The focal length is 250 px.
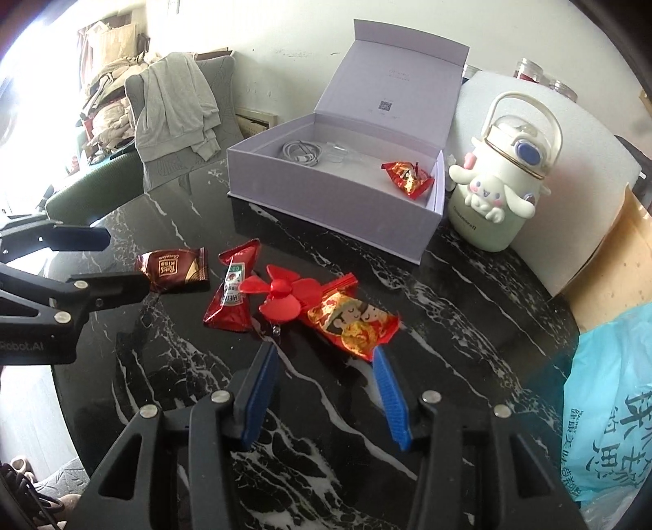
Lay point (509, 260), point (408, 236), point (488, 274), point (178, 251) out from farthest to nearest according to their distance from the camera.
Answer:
point (509, 260) → point (488, 274) → point (408, 236) → point (178, 251)

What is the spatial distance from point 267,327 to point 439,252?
19.3 centimetres

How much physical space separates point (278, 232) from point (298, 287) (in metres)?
0.09

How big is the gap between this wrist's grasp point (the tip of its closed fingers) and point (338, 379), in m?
0.04

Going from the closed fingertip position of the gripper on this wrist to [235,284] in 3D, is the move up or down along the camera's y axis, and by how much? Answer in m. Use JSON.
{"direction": "up", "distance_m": 0.035}

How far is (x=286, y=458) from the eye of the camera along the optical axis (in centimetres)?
11.9

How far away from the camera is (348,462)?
0.396ft

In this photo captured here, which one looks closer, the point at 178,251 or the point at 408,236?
the point at 178,251

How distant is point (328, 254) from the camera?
0.738 ft

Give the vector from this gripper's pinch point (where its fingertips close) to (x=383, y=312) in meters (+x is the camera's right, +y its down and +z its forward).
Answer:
(0.039, -0.016, 0.036)

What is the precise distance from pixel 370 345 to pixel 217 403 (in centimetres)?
9.9

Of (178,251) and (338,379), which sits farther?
(178,251)

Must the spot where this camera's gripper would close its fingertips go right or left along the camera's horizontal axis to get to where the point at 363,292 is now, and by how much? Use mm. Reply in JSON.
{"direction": "right", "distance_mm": 31}

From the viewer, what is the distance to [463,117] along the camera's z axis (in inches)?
11.71

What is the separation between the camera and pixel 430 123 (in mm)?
319

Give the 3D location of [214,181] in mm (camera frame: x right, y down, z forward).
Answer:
(-143, -131, 287)

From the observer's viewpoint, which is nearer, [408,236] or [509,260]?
[408,236]

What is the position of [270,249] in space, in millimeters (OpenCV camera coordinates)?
(-48, -29, 221)

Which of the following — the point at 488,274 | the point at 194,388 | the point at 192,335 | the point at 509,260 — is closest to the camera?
the point at 194,388

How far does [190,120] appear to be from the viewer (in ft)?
2.17

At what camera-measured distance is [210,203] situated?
0.26 metres

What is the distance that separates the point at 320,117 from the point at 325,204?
0.25 metres

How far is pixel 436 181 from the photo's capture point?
0.931 feet

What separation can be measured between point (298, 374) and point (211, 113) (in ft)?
3.17

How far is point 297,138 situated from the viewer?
1.139 ft

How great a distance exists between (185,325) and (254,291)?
63mm

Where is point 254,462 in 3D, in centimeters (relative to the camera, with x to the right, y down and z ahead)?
(-4.0, 10.5, 11.4)
